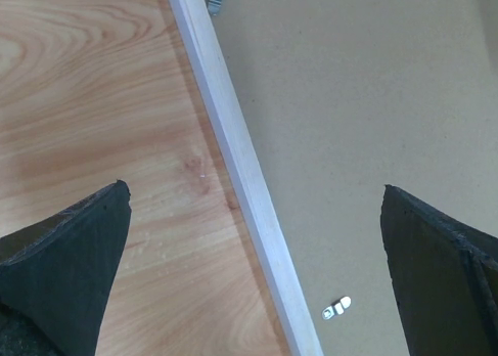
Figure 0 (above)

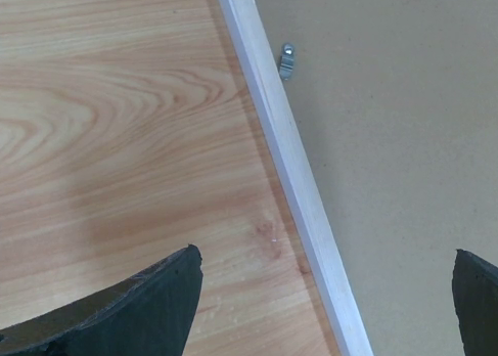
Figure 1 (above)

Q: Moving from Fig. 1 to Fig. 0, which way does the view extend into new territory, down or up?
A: down
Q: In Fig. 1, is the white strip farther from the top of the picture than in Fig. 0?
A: yes
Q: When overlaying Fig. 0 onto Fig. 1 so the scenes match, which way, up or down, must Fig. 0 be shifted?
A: down
